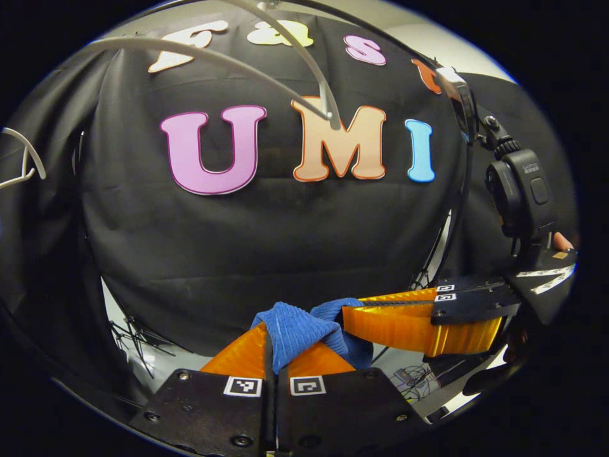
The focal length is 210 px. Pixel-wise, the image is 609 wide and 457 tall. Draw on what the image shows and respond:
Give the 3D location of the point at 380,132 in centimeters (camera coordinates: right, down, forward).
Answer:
(27.3, -37.0, 59.7)

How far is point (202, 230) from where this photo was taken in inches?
20.46

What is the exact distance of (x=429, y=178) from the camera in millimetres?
631

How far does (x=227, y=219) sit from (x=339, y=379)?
0.533 m

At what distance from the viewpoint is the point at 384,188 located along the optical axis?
0.655 meters

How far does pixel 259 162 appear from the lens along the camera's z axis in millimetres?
532

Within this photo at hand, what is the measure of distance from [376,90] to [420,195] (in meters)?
0.474

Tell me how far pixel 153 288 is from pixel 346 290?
71.5cm

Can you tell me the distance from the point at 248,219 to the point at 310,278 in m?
0.316

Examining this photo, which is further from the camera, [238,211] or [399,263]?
[399,263]

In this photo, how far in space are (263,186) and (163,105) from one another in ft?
1.540

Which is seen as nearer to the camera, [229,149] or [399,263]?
[229,149]

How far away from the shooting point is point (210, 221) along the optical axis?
1.706 ft

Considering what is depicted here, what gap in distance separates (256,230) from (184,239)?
218 mm

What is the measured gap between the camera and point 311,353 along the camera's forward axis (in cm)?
9.5

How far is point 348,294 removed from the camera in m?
0.766

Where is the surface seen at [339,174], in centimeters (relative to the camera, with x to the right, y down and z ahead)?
(11.0, -18.7, 60.2)

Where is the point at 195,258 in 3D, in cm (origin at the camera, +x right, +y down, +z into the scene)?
(-32.5, 10.3, 53.7)

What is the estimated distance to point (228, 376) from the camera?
0.194 ft

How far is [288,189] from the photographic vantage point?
557 mm
